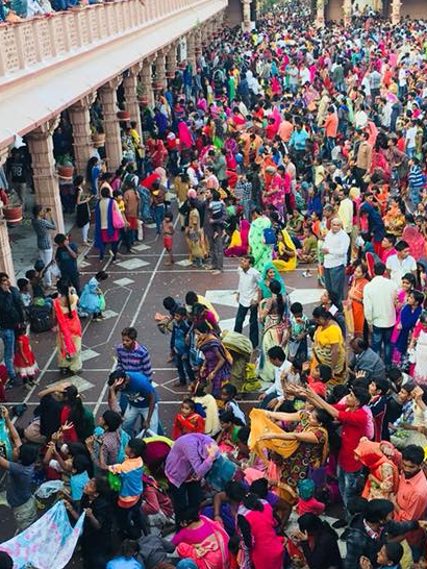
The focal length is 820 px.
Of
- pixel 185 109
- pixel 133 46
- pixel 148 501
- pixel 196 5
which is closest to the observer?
pixel 148 501

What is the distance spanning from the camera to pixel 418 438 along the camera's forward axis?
6.88 meters

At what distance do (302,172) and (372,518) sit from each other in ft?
40.9

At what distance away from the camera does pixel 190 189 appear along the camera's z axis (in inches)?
591

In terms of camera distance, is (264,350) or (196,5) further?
(196,5)

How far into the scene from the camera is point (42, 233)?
1343 cm

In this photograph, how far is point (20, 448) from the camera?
6904 millimetres

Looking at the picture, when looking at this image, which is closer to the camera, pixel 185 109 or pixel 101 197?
pixel 101 197

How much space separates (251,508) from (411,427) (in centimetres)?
193

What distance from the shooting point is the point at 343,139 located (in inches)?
720

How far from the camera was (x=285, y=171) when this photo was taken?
14950 mm

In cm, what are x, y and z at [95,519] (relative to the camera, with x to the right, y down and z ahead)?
(-88, 175, 605)

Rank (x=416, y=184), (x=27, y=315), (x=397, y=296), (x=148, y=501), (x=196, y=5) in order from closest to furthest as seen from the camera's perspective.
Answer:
1. (x=148, y=501)
2. (x=397, y=296)
3. (x=27, y=315)
4. (x=416, y=184)
5. (x=196, y=5)

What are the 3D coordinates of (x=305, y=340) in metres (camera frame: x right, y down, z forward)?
(1.01, 0.61, 8.92)

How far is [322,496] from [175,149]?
548 inches

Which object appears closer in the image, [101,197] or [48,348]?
[48,348]

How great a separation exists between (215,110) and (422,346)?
54.3ft

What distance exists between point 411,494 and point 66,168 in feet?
40.6

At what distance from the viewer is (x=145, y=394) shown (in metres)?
8.01

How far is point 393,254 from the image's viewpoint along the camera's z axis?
393 inches

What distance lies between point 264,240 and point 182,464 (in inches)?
213

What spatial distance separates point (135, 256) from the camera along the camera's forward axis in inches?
610

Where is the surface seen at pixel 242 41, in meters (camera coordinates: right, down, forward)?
(1.47, -12.34, 42.51)
